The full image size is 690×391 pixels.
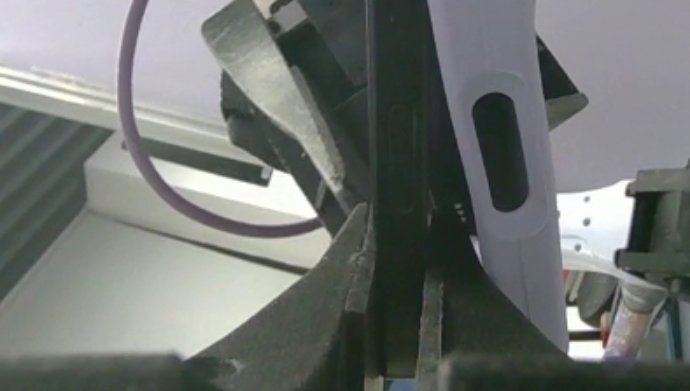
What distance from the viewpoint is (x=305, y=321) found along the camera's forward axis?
9.0 centimetres

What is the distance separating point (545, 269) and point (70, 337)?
346.7 cm

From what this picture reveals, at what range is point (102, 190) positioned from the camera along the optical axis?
3758 mm

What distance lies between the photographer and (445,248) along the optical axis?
113 mm

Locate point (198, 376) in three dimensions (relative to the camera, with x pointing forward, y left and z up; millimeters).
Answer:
(38, 7, -8)

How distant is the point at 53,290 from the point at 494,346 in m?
3.653

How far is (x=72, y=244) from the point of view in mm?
3681

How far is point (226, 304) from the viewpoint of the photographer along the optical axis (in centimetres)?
345.2

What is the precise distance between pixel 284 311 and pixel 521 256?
0.103 ft

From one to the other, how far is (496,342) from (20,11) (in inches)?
36.20

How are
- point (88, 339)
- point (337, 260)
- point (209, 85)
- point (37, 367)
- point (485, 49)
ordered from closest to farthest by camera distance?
point (37, 367), point (485, 49), point (337, 260), point (209, 85), point (88, 339)

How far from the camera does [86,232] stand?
3.741 m

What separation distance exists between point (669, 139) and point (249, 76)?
629mm

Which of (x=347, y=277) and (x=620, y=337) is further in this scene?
(x=620, y=337)

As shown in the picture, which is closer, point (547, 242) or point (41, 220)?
point (547, 242)

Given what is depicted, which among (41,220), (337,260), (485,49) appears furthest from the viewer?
(41,220)

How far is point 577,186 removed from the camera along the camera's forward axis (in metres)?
0.837

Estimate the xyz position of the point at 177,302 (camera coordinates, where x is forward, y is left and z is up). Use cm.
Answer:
(345.4, 70.8, -45.2)

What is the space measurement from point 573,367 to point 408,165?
68mm

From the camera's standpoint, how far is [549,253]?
0.329 feet

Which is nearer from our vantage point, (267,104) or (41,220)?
(267,104)

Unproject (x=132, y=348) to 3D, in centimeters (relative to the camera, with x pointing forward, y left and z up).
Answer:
(329.6, 85.2, -61.1)

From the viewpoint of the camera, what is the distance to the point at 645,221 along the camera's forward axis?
462mm
